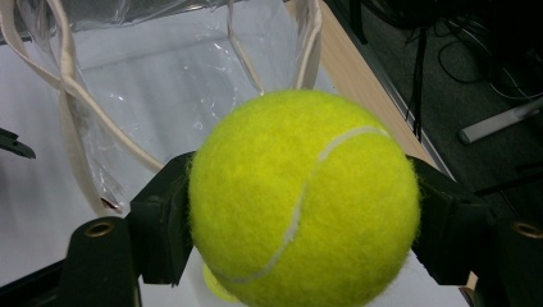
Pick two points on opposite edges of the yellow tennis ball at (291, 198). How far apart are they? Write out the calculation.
Actual span ≈ 6.0 cm
Opposite edges: (188, 198), (419, 198)
Apparent span = 419 − 188 = 231 px
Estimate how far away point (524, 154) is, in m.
1.283
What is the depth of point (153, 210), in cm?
6.6
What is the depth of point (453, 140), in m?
1.254
